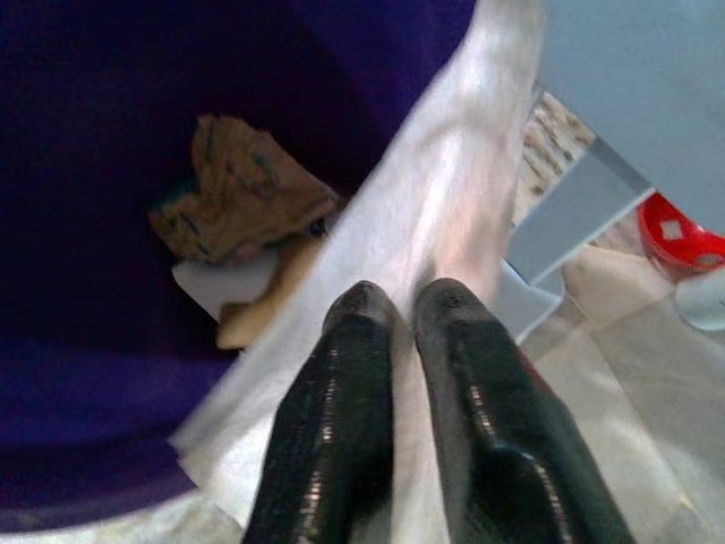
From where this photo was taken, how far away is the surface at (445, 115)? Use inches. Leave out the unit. 5.1
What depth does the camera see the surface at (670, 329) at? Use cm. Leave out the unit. 67.7
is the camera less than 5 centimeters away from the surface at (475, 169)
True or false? False
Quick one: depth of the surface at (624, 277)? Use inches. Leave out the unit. 27.7
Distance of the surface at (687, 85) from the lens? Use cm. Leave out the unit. 20.1
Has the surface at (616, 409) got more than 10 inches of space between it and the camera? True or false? True
